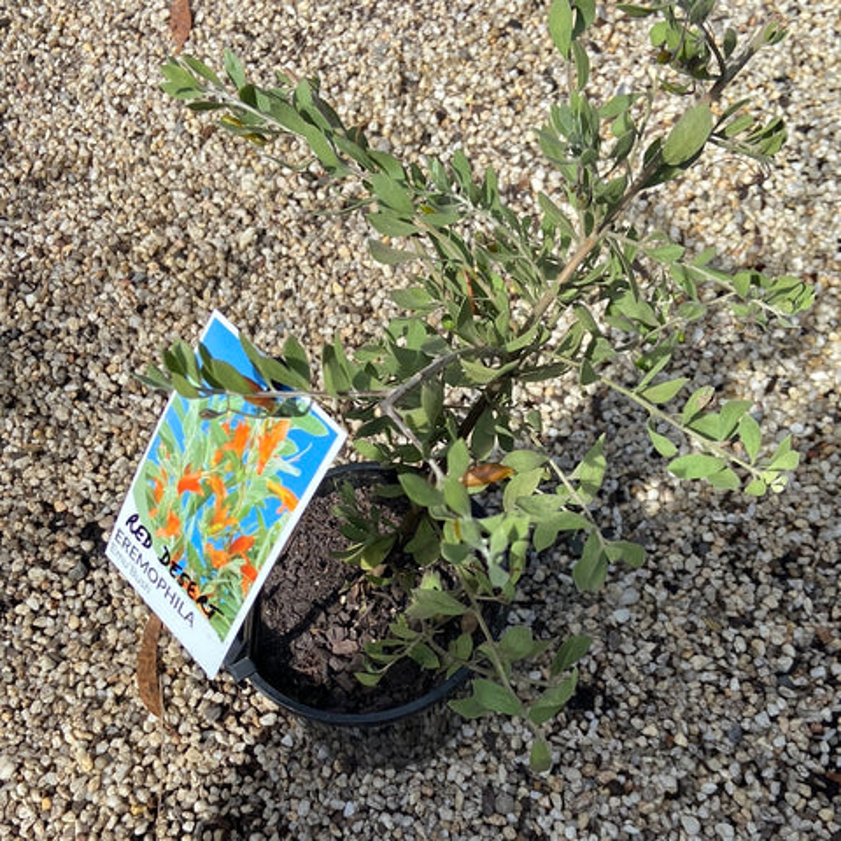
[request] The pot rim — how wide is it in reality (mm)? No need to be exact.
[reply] approx. 127mm
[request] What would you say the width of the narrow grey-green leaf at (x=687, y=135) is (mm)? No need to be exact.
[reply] approx. 13mm
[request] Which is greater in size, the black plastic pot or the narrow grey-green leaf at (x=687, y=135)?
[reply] the black plastic pot
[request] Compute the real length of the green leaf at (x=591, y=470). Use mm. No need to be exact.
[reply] approx. 27mm
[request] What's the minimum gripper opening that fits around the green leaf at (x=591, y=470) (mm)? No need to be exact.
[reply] approx. 11mm
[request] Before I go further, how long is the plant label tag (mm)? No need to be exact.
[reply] approx. 128mm
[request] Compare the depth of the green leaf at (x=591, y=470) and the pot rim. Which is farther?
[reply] the pot rim
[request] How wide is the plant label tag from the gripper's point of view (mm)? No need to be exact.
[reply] approx. 79mm
